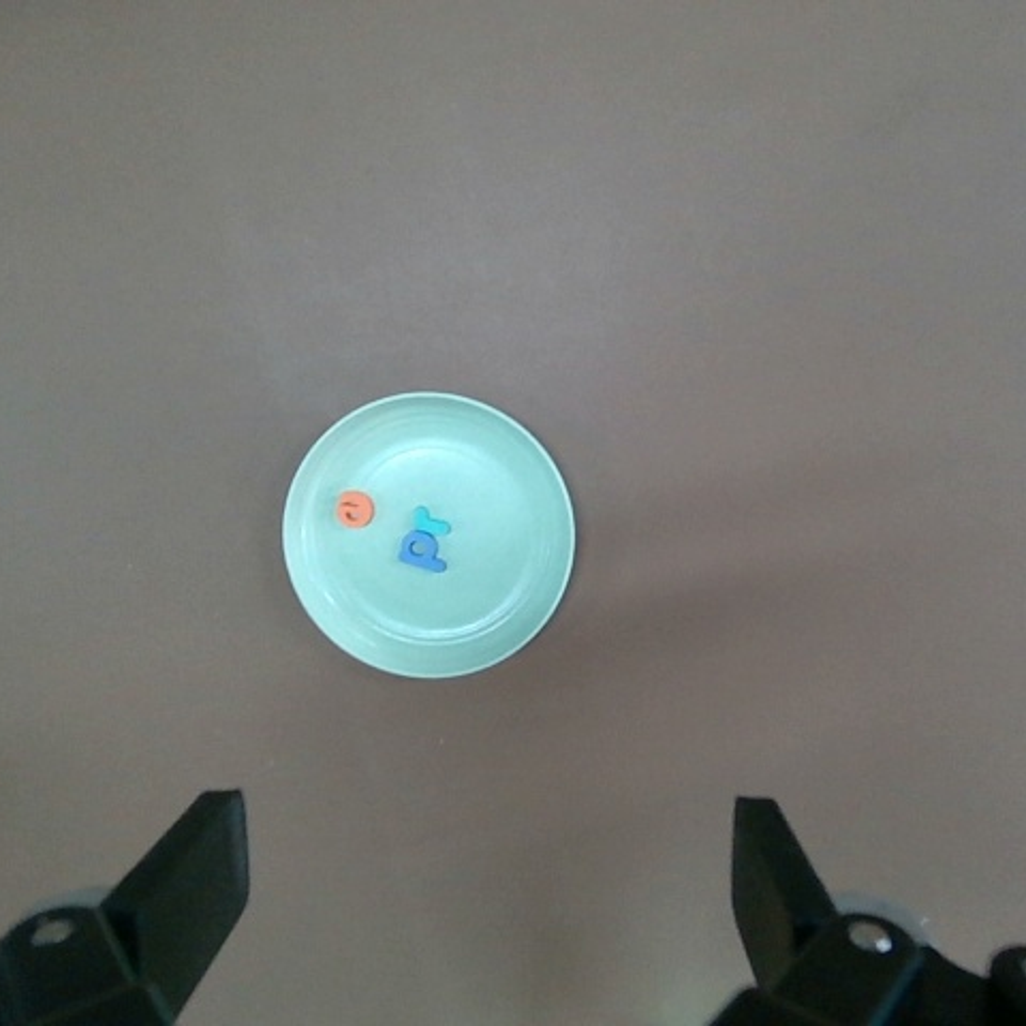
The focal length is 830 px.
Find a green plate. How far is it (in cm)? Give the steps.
Position in the image: (430, 524)
Endpoints: (283, 535), (573, 535)
Span in pixels = 573 - 283 = 290 px
Real span ≈ 19.9 cm
Depth = focal length * real span / span in pixels = 830 * 19.9 / 290 = 57.0 cm
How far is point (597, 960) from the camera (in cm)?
64.4
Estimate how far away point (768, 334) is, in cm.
57.4
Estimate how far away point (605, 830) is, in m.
0.63
